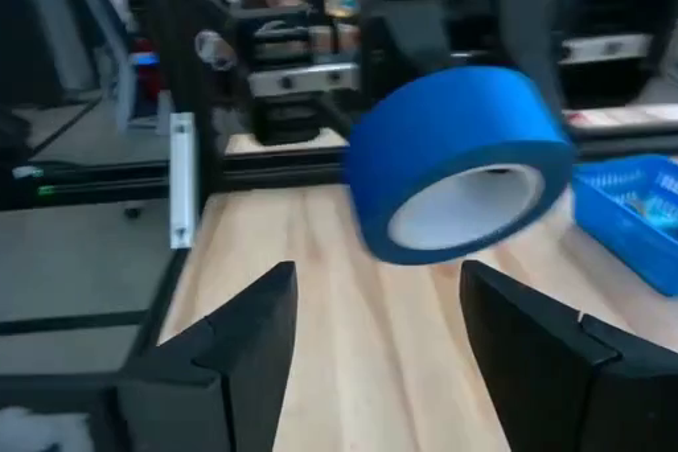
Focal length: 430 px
* **distance from fingertips to the blue tape roll located at (460, 156):** 37 millimeters
* **the blue bin located at (616, 183) depth along approach from the jaw tips:** 326 millimeters
* **side offset from the jaws to the blue bin located at (616, 183):** 266 millimeters to the right
